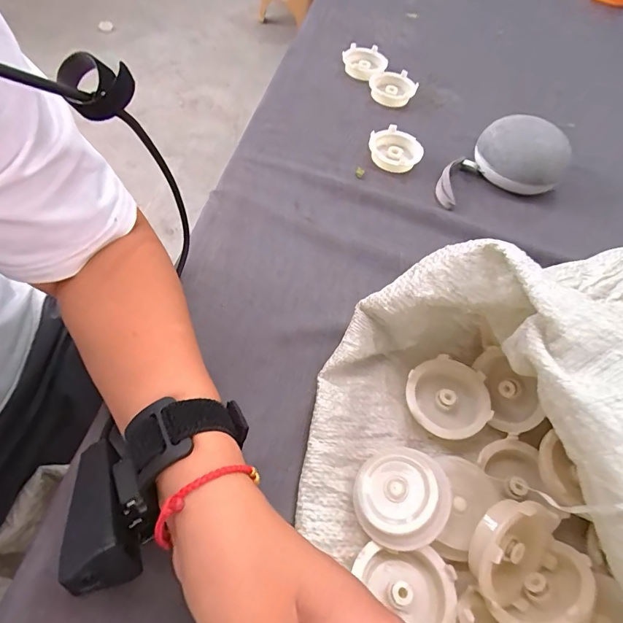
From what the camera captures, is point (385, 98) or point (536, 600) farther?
point (385, 98)

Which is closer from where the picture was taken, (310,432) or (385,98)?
(310,432)

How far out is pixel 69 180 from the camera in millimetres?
234

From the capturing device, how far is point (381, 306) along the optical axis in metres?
0.281

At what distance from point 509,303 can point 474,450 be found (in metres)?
0.120

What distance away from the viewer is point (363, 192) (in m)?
0.424

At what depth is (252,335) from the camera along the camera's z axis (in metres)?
0.325

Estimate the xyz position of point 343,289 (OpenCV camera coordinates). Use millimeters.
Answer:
(28, -18, 353)

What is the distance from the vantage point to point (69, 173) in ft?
0.763

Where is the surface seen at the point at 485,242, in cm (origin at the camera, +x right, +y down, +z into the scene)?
(9.3, -3.7, 22.1)

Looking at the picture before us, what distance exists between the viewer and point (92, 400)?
400 mm

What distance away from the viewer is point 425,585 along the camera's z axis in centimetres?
24.1

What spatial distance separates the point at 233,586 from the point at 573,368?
0.555ft

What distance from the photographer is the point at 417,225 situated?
40.1cm

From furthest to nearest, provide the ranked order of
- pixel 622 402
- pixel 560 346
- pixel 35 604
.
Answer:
pixel 35 604, pixel 560 346, pixel 622 402

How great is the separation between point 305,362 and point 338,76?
430 mm

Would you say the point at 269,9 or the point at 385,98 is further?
the point at 269,9

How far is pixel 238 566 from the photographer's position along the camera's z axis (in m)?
0.157

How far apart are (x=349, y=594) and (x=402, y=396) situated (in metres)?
0.151

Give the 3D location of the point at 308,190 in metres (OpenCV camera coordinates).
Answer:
(-0.003, -0.121, 0.413)

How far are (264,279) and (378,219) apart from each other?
0.132 metres

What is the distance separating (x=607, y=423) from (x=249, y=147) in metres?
0.403

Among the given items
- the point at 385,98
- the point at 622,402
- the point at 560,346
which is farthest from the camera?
the point at 385,98
